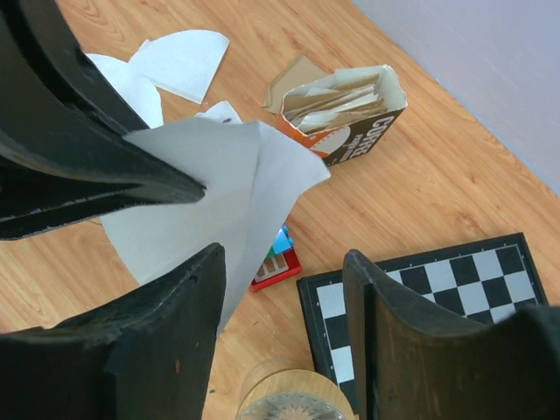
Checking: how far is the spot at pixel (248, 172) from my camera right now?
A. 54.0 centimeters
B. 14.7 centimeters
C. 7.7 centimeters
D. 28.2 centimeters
B
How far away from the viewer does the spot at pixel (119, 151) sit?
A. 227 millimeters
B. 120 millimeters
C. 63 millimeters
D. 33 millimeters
B
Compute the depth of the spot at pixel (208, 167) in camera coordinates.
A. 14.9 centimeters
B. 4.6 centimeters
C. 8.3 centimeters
A
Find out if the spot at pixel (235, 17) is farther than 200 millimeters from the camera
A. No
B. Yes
B
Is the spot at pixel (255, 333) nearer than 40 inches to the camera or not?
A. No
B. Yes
B
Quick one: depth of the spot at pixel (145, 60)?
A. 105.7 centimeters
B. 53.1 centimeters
B
